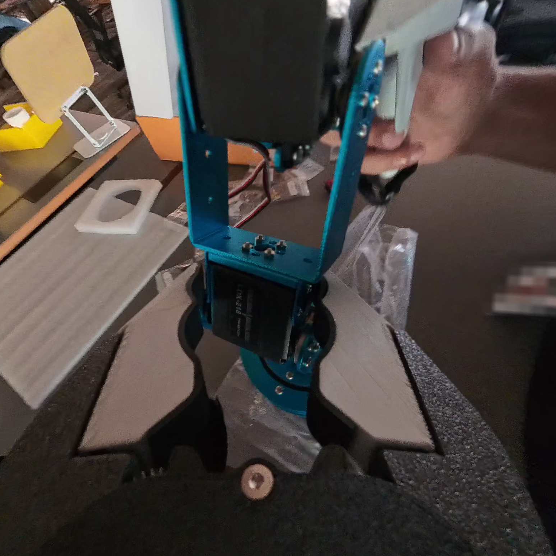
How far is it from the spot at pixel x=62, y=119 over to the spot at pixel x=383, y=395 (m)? 1.888 meters
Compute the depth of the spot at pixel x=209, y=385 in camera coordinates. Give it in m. 0.314 meters
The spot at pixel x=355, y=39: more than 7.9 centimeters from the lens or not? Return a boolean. True
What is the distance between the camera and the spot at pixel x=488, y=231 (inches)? 14.5 inches
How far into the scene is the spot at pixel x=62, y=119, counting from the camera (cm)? 140.1 centimeters
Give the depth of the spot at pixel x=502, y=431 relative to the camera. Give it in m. 0.254 meters
